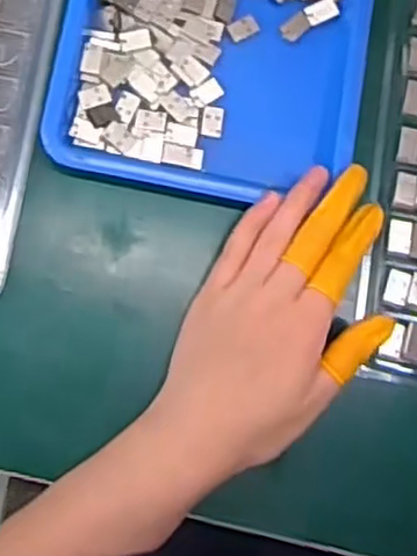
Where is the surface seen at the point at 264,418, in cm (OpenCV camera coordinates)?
(2.6, 6.8, 41.2)

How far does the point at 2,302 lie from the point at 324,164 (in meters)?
0.20

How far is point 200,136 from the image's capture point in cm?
45.0

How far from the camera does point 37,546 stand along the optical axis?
0.41m

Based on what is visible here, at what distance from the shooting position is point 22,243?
17.38 inches

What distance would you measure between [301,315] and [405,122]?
14.0cm

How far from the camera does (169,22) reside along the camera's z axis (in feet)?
1.47

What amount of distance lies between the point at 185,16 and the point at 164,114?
0.06m

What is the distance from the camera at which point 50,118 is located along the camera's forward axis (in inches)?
16.67

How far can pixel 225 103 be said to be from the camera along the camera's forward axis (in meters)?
0.46

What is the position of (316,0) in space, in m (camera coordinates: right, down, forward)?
(0.066, -0.168, 0.462)

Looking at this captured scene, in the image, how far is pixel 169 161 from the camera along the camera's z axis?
1.458ft

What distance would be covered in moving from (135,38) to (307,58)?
10.4cm

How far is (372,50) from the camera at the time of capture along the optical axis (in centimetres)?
46.9

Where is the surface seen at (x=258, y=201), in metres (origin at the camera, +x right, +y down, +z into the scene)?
(0.027, -0.042, 0.431)

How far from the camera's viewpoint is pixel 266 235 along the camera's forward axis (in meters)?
0.43

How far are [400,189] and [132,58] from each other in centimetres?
17.2

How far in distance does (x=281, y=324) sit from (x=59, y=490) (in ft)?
0.47
